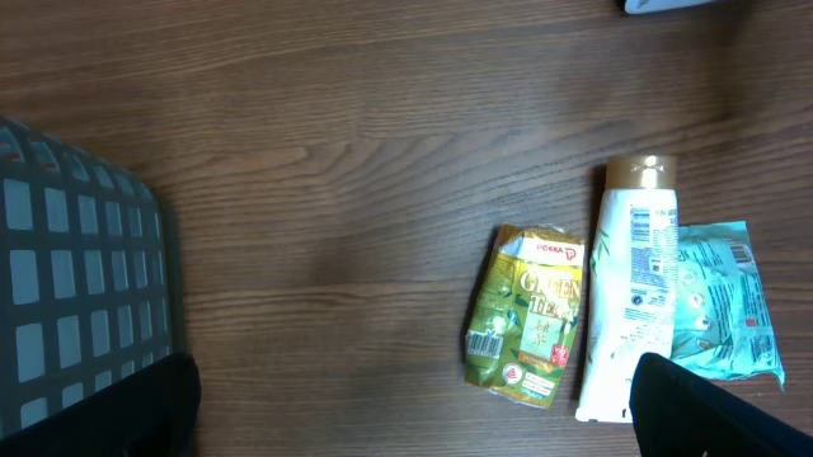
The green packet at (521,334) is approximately 7.4 cm in width.
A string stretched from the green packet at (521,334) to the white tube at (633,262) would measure 10.0 cm.
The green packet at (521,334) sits 31.1 cm from the camera.
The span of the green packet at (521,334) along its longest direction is 12.8 cm.
